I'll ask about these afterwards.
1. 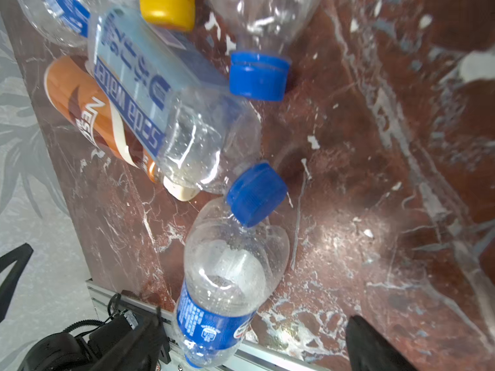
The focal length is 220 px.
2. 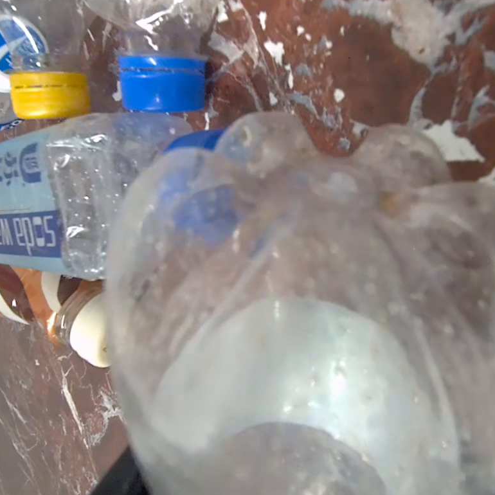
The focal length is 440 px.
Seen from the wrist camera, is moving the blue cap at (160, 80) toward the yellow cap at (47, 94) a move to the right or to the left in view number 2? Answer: left
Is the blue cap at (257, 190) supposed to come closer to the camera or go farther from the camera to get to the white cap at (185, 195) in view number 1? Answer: farther
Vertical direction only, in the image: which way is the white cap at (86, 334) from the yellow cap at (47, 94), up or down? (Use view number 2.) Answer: down
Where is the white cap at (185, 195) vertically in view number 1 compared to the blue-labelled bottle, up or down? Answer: up
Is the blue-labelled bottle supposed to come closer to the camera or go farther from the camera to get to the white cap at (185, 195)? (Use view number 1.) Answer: farther
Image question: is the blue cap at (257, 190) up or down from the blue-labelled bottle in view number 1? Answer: up
